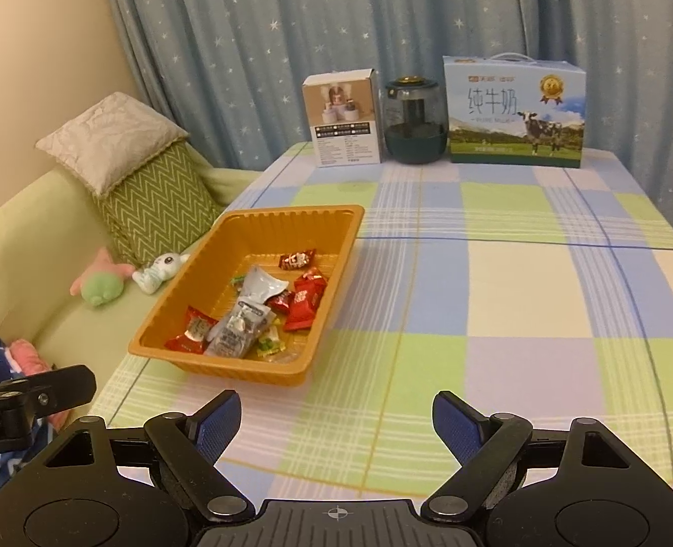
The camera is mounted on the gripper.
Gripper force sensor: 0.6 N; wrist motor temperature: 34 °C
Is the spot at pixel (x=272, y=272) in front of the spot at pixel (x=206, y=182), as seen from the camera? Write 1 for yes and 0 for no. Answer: 1
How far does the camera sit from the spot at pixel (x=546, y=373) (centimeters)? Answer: The z-distance from the camera to the spot at pixel (x=546, y=373) is 32.2 cm.
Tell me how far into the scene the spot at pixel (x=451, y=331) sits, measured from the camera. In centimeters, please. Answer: Judging by eye, the spot at pixel (x=451, y=331) is 39.0 cm from the camera.
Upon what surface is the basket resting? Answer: A table with a checked tablecloth.
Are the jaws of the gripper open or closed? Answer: The jaws of the gripper are open.
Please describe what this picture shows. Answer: A robot gripper faces a cloth-covered table holding an orange basket of wrapped items, two boxes and a dark-tinted container, with a pale green sofa and blue curtains nearby.
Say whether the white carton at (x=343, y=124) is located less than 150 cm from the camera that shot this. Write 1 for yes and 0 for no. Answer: 1
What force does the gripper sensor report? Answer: The gripper force sensor reports 0.6 N.
